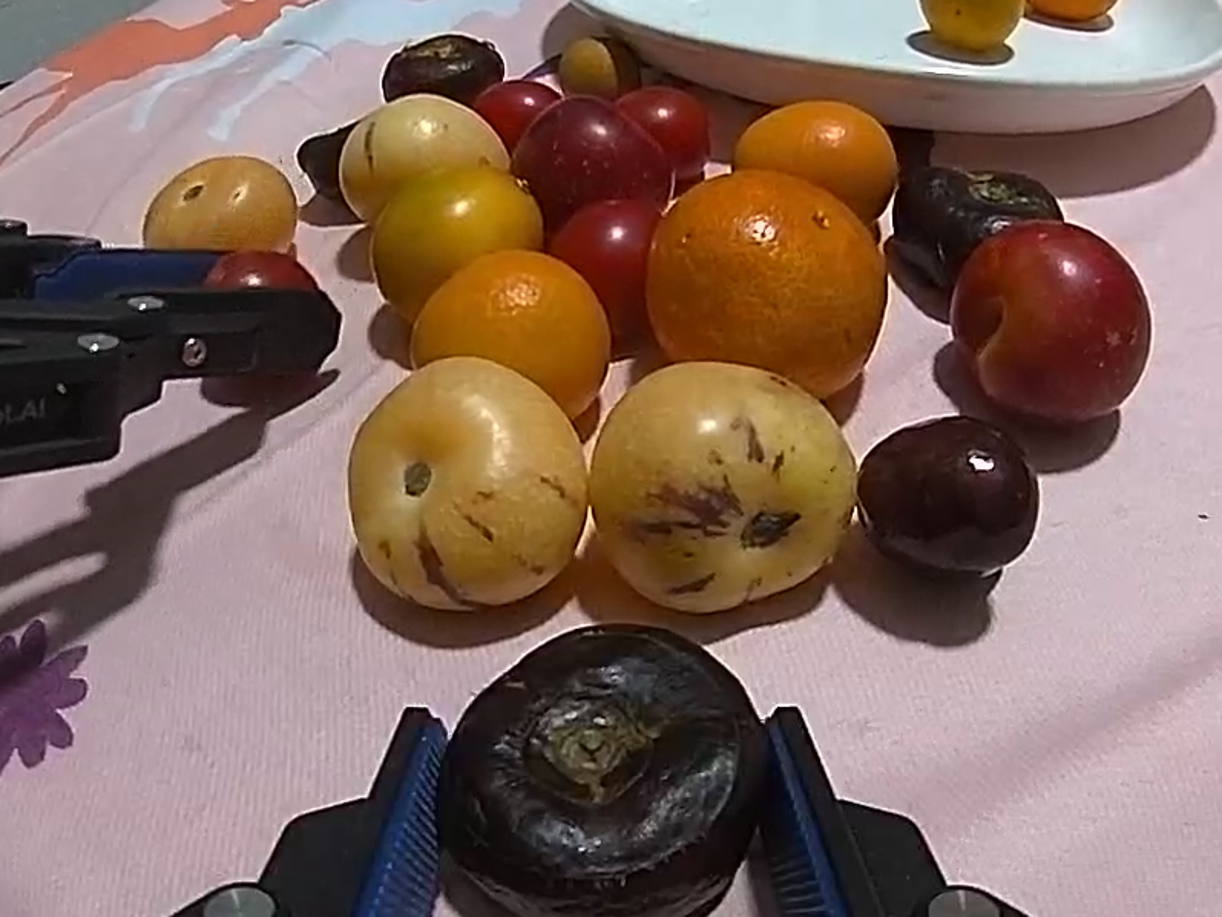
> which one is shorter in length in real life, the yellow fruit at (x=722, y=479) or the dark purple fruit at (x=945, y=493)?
the dark purple fruit
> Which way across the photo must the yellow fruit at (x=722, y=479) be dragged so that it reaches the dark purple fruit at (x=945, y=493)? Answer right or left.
right
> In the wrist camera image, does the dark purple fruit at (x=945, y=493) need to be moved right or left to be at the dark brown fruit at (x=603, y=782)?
left
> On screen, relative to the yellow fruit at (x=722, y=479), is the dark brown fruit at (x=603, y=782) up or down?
down
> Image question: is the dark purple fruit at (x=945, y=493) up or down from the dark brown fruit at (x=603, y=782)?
up
